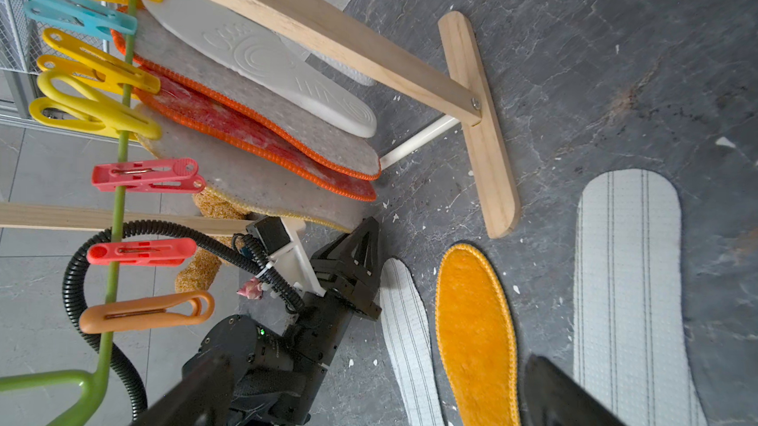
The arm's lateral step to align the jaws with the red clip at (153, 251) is 12.5 centimeters left.
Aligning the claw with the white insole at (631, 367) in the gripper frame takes 15.9 centimeters right and 8.9 centimeters down.
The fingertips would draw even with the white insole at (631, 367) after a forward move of 6.5 centimeters.
